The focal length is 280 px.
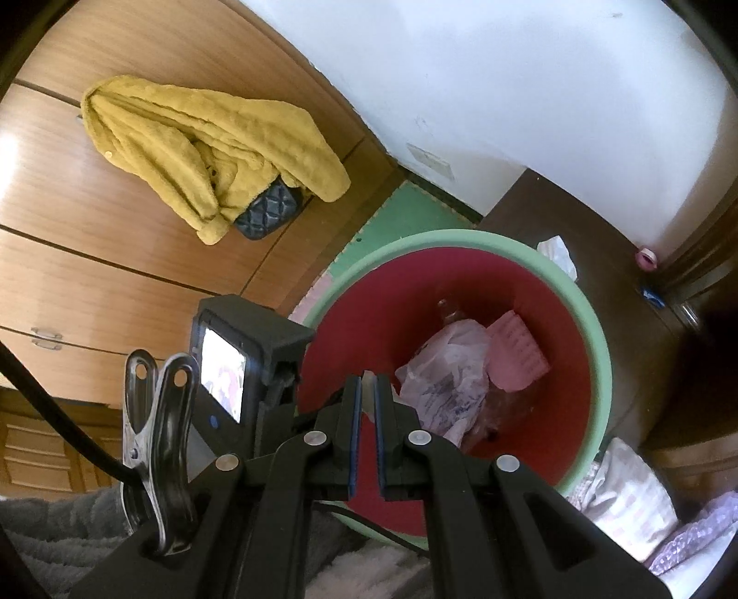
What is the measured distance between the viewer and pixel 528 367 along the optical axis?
26.6 cm

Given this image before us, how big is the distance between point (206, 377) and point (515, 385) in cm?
29.4

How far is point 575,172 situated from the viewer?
31.1cm

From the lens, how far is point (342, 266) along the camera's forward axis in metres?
1.257

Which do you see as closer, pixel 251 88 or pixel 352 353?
pixel 352 353

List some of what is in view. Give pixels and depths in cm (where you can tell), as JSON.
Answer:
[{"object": "dark floor", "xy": [531, 208], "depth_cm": 40.1}, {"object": "dark quilted bag", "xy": [270, 212], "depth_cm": 77.4}, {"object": "small pale scrap", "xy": [368, 390]}, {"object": "mustard-yellow garment", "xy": [208, 152], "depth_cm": 54.8}, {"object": "crumpled white tissue", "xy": [558, 251], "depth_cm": 34.0}]

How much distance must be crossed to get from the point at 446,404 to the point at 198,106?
0.744 metres

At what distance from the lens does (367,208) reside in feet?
3.811

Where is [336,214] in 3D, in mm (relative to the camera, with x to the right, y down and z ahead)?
(-123, -362, 1073)

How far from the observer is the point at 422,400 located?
291 mm

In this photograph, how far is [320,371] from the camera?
0.844 ft

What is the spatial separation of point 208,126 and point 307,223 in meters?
0.553

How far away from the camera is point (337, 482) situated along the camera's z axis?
0.219 feet

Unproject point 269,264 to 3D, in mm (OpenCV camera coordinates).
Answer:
(-368, -156, 1014)

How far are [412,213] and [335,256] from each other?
38.5cm

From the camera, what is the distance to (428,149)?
699mm

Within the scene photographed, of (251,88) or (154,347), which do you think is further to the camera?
(154,347)

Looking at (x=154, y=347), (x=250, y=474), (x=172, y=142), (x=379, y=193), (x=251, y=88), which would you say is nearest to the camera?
(x=250, y=474)
